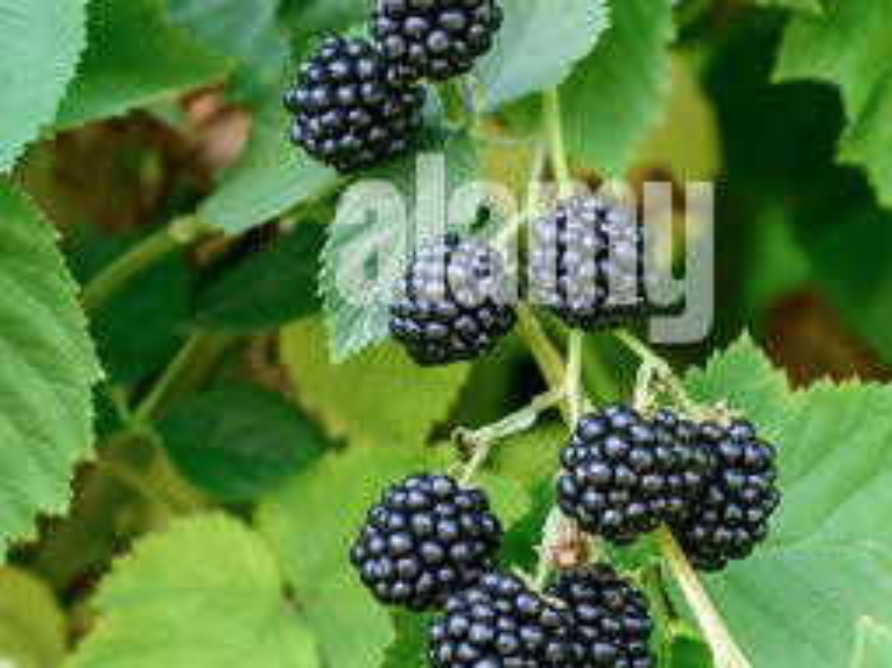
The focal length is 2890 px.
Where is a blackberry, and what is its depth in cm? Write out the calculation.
Position in the image: (425, 540)
Edges: (365, 578), (487, 501)
Size in pixels = sqrt((487 - 365)^2 + (578 - 501)^2) = 144 px
Real size: about 2.0 cm
Distance = focal length * real size / size in pixels = 2890 * 2.0 / 144 = 40.1 cm
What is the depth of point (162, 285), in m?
0.54
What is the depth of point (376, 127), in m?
0.42
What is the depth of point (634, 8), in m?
0.48
